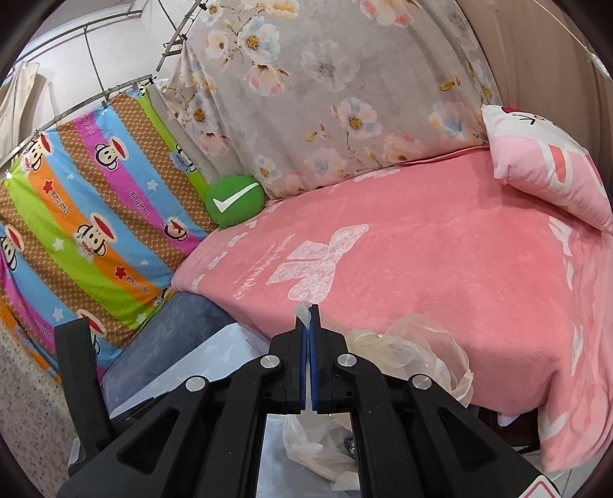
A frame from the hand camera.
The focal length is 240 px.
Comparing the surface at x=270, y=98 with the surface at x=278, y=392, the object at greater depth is the surface at x=270, y=98.
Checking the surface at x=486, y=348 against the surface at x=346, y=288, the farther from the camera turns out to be the surface at x=346, y=288.
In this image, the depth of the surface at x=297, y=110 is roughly 82.8 cm.
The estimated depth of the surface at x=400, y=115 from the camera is 65.9 cm.
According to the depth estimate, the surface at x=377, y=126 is 73.4 cm from the camera.
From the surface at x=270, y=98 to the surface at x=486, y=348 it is 106.5 cm.
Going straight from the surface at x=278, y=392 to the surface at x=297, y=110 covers 99.1 cm.
